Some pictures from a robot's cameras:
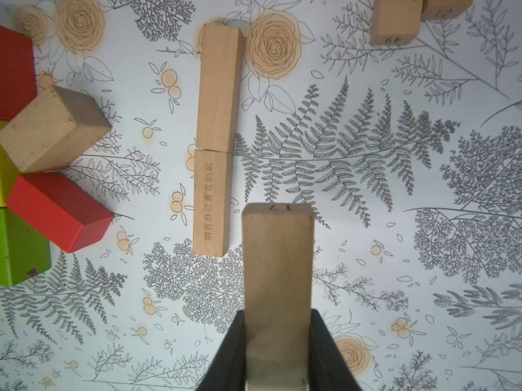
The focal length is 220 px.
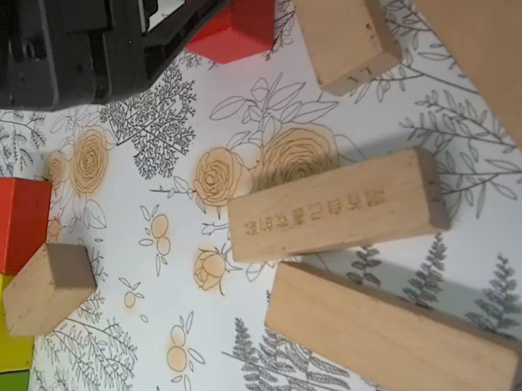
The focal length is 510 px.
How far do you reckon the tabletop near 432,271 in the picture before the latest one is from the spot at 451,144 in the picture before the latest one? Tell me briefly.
My estimate is 90 millimetres.
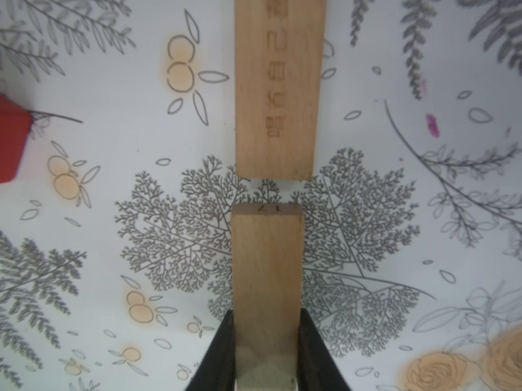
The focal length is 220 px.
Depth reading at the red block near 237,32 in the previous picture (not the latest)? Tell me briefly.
It's roughly 213 millimetres from the lens.
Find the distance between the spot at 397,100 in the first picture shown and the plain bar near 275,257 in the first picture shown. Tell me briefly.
Roughly 141 millimetres.
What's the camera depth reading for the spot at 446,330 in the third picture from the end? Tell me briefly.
I'd estimate 168 millimetres.
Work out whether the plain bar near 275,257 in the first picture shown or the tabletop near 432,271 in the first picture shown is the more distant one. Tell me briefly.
the tabletop
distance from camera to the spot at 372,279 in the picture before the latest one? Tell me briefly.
About 198 millimetres.
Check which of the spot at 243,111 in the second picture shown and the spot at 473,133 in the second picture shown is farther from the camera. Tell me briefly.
It's the spot at 243,111 in the second picture shown.
